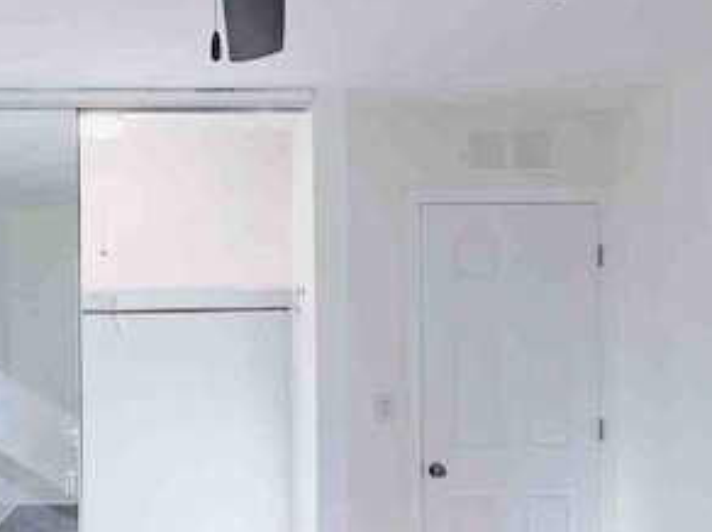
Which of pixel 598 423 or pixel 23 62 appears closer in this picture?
pixel 23 62

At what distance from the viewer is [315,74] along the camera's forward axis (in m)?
3.02

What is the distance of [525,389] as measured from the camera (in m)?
3.51

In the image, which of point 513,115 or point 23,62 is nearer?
point 23,62

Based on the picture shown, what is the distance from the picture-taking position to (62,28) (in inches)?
93.7

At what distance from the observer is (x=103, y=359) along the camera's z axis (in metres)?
3.76

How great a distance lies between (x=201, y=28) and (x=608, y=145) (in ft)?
6.09

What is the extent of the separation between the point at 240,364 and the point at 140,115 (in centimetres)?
124

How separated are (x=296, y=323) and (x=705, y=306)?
1606mm

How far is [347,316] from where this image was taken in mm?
3251

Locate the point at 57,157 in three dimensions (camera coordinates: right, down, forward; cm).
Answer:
(-112, -41, 312)

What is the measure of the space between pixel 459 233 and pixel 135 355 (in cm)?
153

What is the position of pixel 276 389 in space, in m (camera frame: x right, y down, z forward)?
(-0.37, 0.56, 3.84)

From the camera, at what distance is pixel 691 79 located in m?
3.09

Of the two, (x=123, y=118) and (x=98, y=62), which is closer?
(x=98, y=62)

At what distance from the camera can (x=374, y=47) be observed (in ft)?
8.87

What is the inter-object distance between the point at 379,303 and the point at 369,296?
0.16ft

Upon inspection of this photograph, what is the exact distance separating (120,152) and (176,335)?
2.89 ft

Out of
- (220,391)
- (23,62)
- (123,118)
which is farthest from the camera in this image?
(220,391)

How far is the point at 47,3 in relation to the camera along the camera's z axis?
2187 mm

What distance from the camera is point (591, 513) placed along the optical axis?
354cm

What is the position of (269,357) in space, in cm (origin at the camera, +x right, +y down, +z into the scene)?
(-40, 42, 385)

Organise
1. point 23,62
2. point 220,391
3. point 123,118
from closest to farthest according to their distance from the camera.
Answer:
point 23,62 < point 123,118 < point 220,391
